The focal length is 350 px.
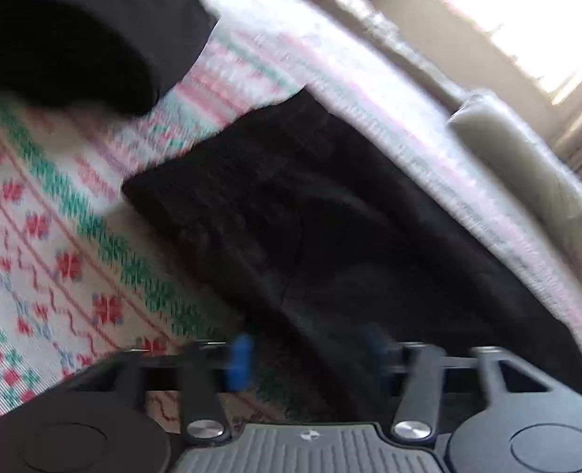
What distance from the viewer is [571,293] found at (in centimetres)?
58.8

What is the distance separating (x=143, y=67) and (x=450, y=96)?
101.1 centimetres

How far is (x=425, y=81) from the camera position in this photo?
0.95 m

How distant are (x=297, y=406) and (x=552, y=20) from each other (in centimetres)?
280.9

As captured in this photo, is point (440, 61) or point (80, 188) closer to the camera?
point (80, 188)

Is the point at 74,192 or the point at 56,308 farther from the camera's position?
the point at 74,192

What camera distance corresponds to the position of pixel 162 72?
7.77 inches

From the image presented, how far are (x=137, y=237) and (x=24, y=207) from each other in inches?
2.42

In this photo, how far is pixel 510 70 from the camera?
1.85 m

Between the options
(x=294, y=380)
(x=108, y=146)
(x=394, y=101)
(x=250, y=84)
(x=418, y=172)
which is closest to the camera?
(x=294, y=380)

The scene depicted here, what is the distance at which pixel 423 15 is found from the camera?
73.65 inches

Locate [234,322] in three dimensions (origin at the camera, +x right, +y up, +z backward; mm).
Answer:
(-26, -39, -155)

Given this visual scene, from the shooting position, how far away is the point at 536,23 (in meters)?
1.65

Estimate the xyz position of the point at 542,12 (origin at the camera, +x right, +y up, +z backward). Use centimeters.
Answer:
(172.1, 159.8, -157.2)

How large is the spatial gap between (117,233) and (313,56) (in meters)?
0.45

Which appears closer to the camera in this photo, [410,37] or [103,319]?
[103,319]

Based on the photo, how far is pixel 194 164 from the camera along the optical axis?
175mm

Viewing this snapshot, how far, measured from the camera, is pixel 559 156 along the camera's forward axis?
1.86 metres

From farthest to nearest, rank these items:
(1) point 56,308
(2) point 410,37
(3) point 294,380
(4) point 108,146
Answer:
(2) point 410,37, (4) point 108,146, (3) point 294,380, (1) point 56,308

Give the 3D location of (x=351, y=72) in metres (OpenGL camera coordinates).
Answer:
(0.103, 0.289, -0.559)

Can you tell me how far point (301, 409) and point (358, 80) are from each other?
0.54 m

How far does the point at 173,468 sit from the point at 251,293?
0.341 ft

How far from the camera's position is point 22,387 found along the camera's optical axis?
0.09m
